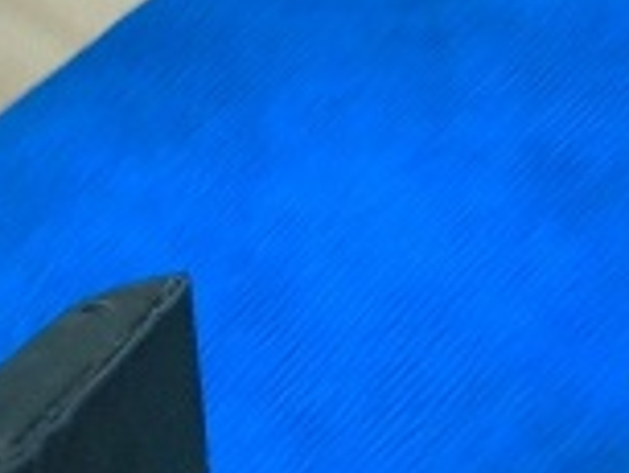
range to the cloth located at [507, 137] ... 18 cm
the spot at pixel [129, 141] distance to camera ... 20 cm
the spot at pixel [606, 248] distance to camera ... 16 cm
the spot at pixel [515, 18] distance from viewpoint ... 19 cm
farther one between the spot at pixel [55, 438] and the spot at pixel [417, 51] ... The spot at pixel [417, 51]
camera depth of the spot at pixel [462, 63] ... 19 cm
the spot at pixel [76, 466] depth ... 7 cm
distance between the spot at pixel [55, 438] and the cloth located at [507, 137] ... 12 cm
